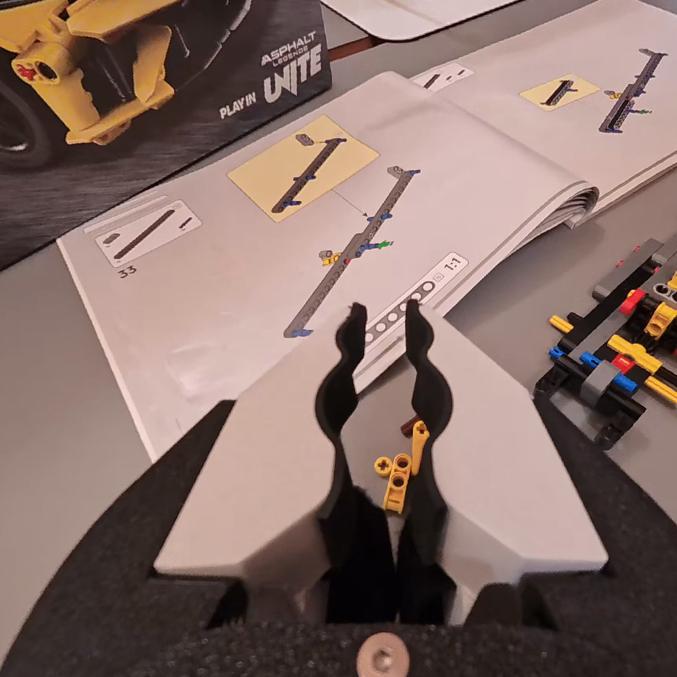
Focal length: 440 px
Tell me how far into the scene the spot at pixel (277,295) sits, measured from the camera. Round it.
Approximately 10in.
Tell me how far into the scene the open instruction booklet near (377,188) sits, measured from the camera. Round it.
Approximately 11in.
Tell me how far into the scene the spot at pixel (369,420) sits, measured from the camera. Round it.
Approximately 8in.
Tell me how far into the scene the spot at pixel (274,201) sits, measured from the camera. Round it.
Approximately 11in.
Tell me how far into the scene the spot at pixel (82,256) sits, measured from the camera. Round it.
Approximately 11in.
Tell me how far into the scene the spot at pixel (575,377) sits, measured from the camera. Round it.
Approximately 7in.
